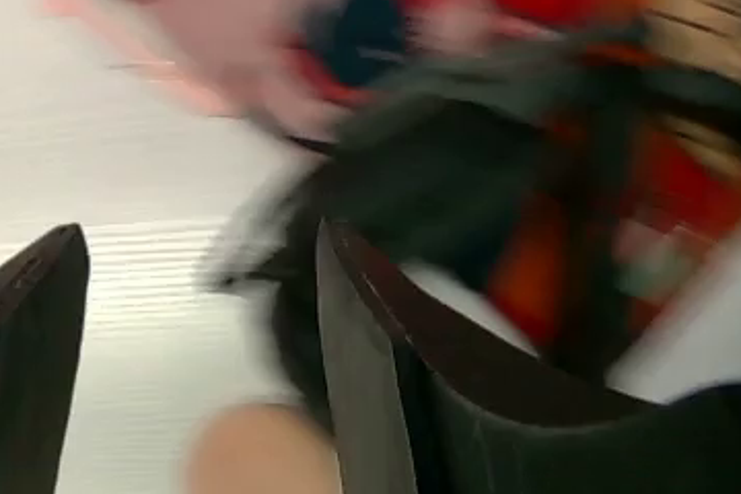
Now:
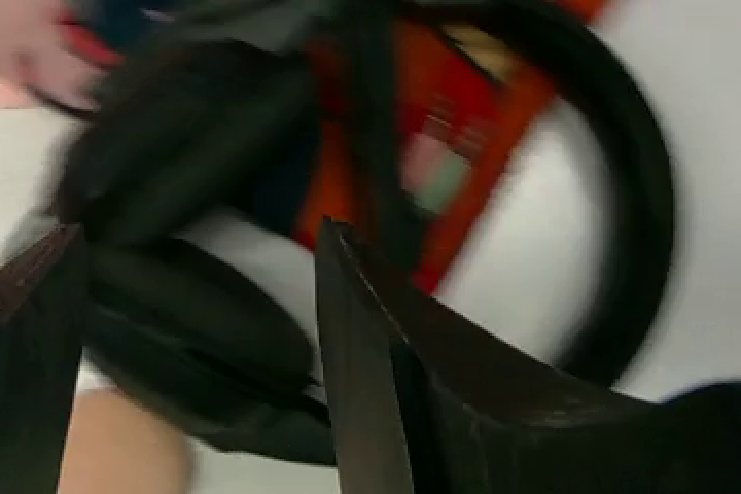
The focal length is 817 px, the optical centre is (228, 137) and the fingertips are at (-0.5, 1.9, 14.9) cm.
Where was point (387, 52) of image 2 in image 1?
[621, 138]
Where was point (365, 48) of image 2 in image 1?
[598, 130]
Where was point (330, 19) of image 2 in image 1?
[570, 96]
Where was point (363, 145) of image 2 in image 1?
[579, 225]
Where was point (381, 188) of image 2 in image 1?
[589, 269]
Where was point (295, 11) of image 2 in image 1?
[538, 82]
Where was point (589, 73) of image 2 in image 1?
out of view
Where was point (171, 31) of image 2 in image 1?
[414, 80]
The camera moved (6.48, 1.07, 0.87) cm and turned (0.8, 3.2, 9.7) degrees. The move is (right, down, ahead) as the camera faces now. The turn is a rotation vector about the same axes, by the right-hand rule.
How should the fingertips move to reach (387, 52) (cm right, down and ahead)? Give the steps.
Match in image 1: (621, 138)
Lens distortion: small
Without the rotation = (621, 138) rotated by (-0.8, -3.2, -9.7) degrees = (562, 88)
Disparity in x = 562 - 387 = 175 px
Pixels from centre = 562 - 228 = 334 px
Depth = (focal length * move right - pixels from centre * move ahead) / disparity = (817 * 6.48 - 334 * 0.87) / 175 = (5294.16 - 290.58) / 175 = 5003.58 / 175 = 28.6 cm
Right of the camera = (x - centre x) * depth / focal length = (387 - 228) * 28.6 / 817 = 5.6 cm
Down from the camera = (y - centre y) * depth / focal length = (52 - 137) * 28.6 / 817 = -3.0 cm
From the fingertips = (right, down, depth) - fingertips = (5.6, -3.0, 28.6) - (-0.5, 1.9, 14.9) = (6.1, -4.9, 13.7) cm
Is that point where the fingertips would close? no
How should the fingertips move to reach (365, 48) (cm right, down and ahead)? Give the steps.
Match in image 1: (598, 130)
Lens distortion: small
Without the rotation = (598, 130) rotated by (-0.8, -3.2, -9.7) degrees = (539, 84)
Disparity in x = 539 - 365 = 174 px
Pixels from centre = 539 - 228 = 311 px
Depth = (focal length * move right - pixels from centre * move ahead) / disparity = (817 * 6.48 - 311 * 0.87) / 174 = (5294.16 - 270.57) / 174 = 5023.59 / 174 = 28.9 cm
Right of the camera = (x - centre x) * depth / focal length = (365 - 228) * 28.9 / 817 = 4.8 cm
Down from the camera = (y - centre y) * depth / focal length = (48 - 137) * 28.9 / 817 = -3.1 cm
From the fingertips = (right, down, depth) - fingertips = (4.8, -3.1, 28.9) - (-0.5, 1.9, 14.9) = (5.3, -5.0, 14.0) cm
Is that point where the fingertips would close? no
